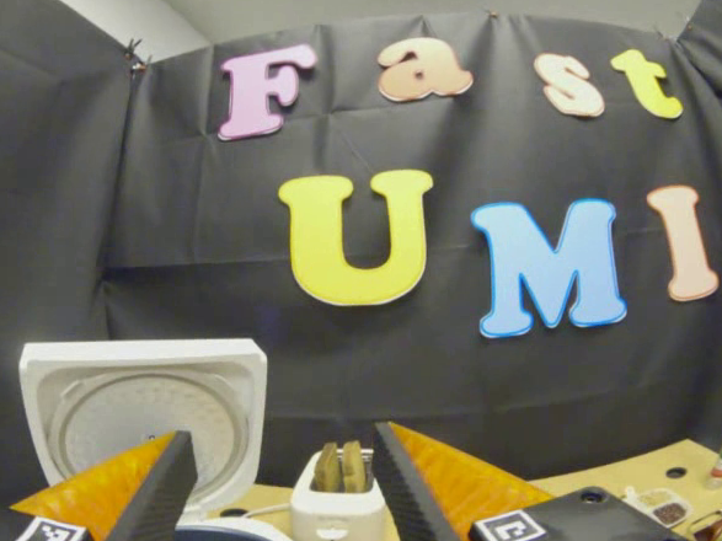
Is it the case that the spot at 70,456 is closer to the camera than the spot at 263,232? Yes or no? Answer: yes
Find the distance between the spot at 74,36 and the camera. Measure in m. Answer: 0.781
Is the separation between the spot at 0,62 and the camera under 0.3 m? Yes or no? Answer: no
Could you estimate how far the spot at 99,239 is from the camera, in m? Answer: 0.947
